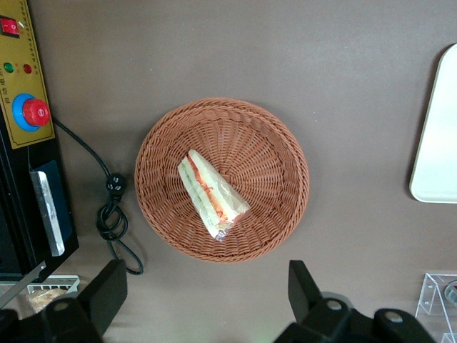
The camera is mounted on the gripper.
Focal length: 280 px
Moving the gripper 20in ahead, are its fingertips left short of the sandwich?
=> no
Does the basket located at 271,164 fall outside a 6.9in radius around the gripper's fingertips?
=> yes
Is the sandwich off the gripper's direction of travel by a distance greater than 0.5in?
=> yes
